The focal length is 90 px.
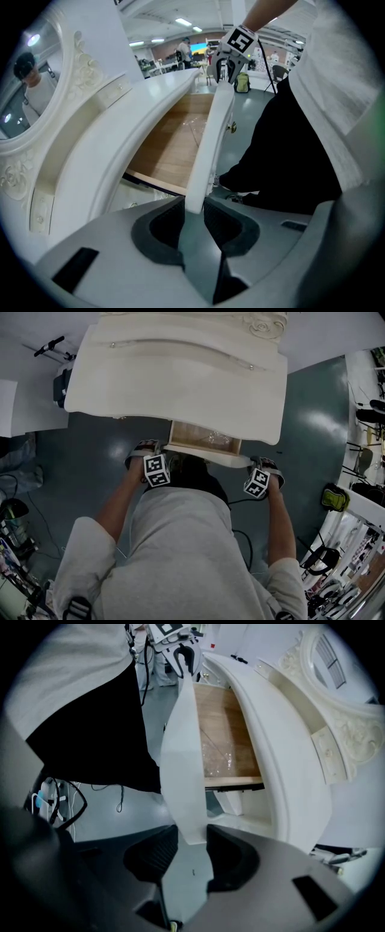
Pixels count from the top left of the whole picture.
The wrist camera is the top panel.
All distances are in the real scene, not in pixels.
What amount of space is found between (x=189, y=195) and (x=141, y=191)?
0.140 meters

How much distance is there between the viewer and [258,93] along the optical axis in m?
1.484

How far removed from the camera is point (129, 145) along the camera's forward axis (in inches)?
4.68

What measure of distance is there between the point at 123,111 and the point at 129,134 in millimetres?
124

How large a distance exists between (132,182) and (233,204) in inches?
7.55

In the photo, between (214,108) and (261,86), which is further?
(261,86)

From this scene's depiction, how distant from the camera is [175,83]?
0.724ft

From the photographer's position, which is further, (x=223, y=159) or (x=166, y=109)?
(x=223, y=159)

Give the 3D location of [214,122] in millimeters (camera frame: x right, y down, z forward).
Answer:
(32, -46, 134)

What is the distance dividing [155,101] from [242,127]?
3.954 ft

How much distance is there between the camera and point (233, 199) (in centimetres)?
61.7

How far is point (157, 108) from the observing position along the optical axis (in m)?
0.158

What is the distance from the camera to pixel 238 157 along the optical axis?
3.003 ft

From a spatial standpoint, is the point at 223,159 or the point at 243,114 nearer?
the point at 223,159

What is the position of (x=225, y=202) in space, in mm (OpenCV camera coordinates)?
(31, 50, 80)

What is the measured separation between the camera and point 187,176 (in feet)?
0.698

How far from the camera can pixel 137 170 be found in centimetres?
24.1
